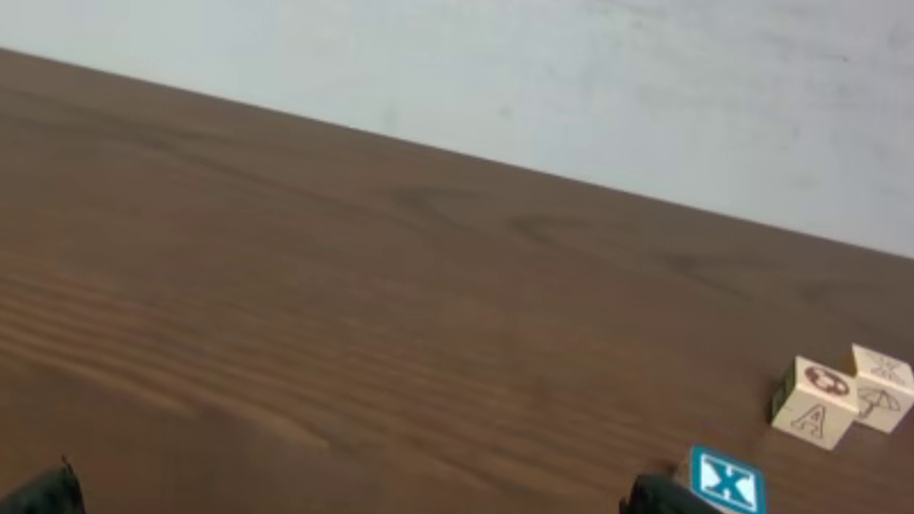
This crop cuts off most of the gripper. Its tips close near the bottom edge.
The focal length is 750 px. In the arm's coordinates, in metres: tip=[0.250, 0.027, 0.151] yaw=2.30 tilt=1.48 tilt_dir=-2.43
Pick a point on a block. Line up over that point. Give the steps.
Block: at (814, 403)
Spot straight below the gripper: below the image
Offset right in the image ≈ 0.259 m
Offset up in the image ≈ 0.211 m
Image right, in the arm's axes = (cos(yaw), sin(yaw)) = (cos(2.30), sin(2.30)) = (-0.666, 0.746)
Image up, in the arm's axes = (-sin(yaw), cos(yaw)) = (-0.746, -0.666)
Move = offset right · image right + offset up · image up = 0.259 · (-0.666, 0.746) + 0.211 · (-0.746, -0.666) = (-0.330, 0.053) m
New position = tip + move = (0.250, 0.027) + (-0.330, 0.053) = (-0.080, 0.080) m
Distance to move = √((-0.330)² + 0.053²) = 0.334 m
Lined up before the move (within 0.02 m)? 0.334 ≥ 0.02, so no
